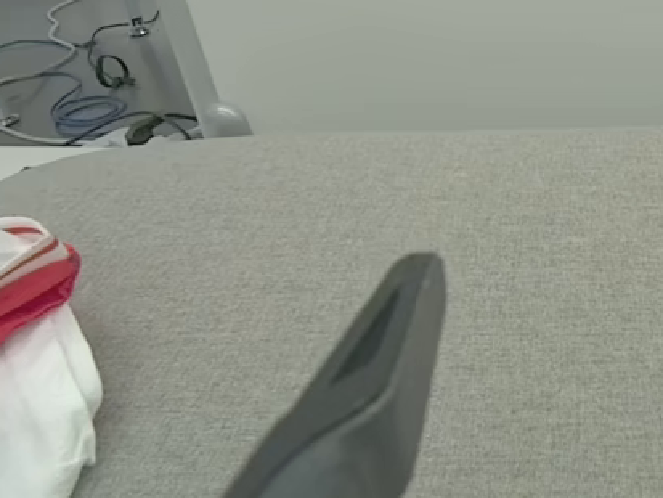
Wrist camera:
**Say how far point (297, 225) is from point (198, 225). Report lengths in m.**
About 0.052m.

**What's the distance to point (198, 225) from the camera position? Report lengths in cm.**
Somewhere near 42.0cm.

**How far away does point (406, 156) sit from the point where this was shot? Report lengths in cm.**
Around 44.2cm.

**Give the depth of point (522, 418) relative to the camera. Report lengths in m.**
Depth: 0.269m.

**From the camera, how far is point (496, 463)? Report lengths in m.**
About 0.259m from the camera.

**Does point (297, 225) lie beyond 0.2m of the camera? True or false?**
true

